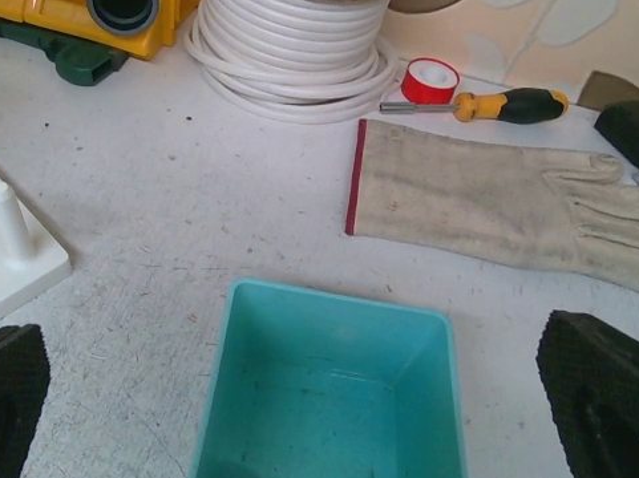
- How far must I translate sideways so my jaws align with the teal bin at (334, 387)?
- 1.1 in to the right, approximately.
- Measured only along the gripper's pointing direction, how far away from the fingertips is the teal bin at (334, 387)?
- The teal bin at (334, 387) is 5.1 in ahead.
- Up or down from the gripper's aim in the wrist cam: how far to the teal bin at (334, 387)?
- Shift 6.5 in down to line up.
